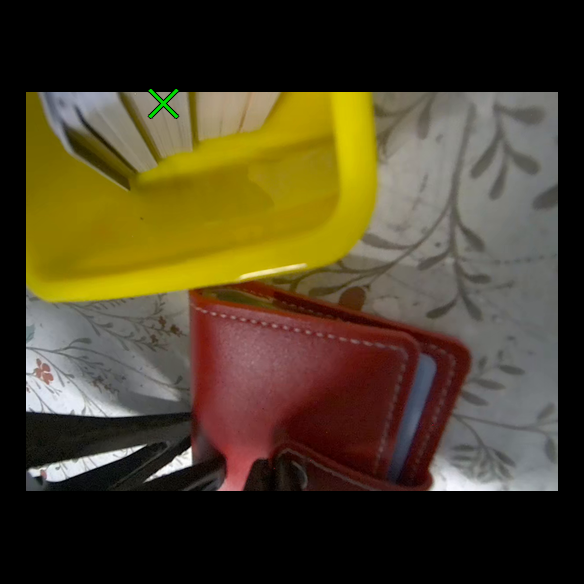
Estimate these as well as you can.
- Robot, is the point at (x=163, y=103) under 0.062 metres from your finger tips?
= No
